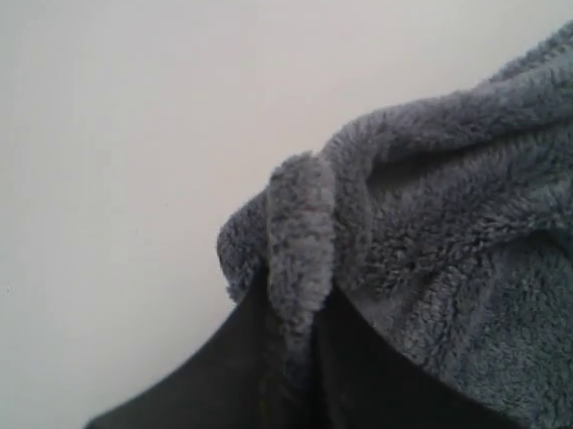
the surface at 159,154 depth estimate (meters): 0.33
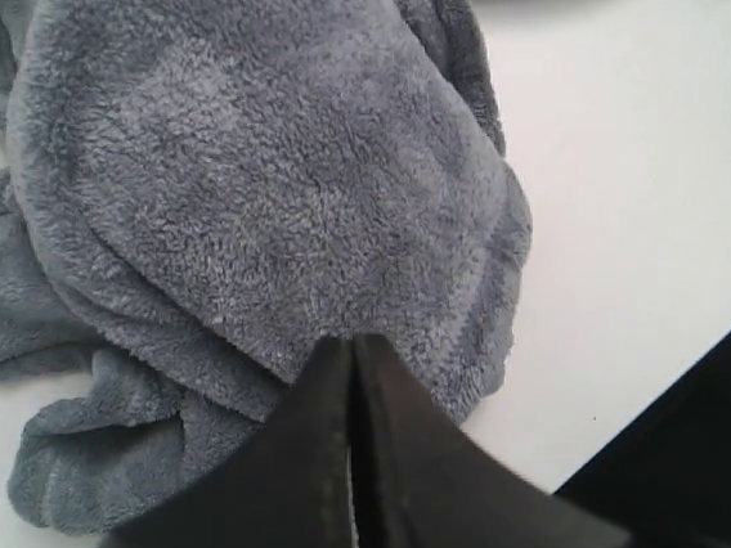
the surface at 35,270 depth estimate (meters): 0.26
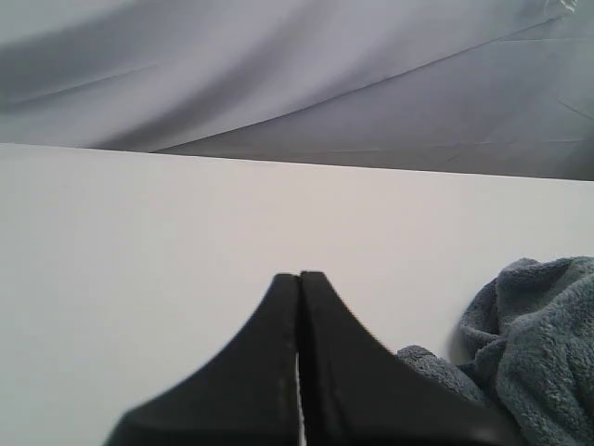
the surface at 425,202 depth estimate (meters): 0.60
